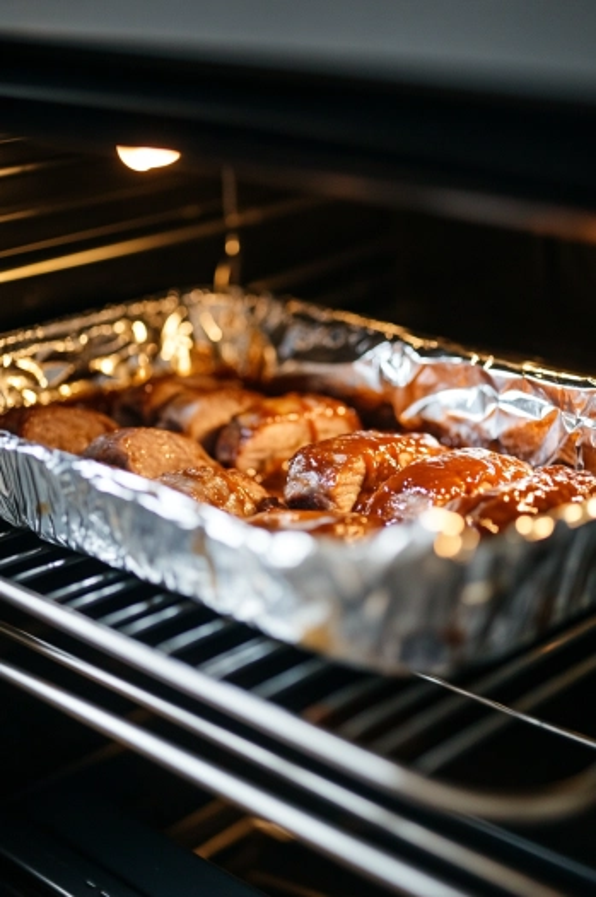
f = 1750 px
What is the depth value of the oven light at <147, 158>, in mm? 1406 mm
